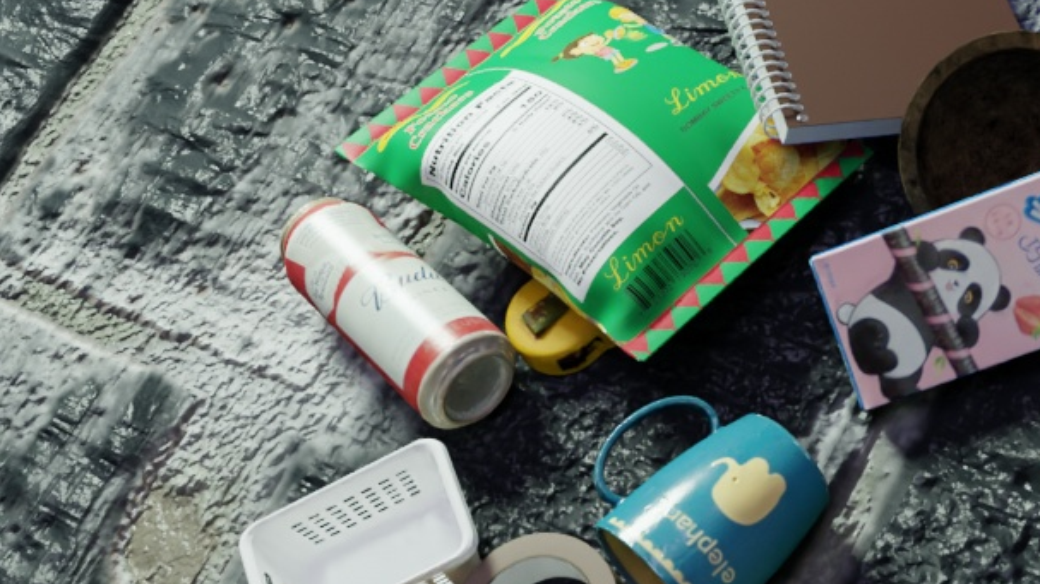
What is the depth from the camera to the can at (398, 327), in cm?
93.3
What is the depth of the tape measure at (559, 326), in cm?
92.2
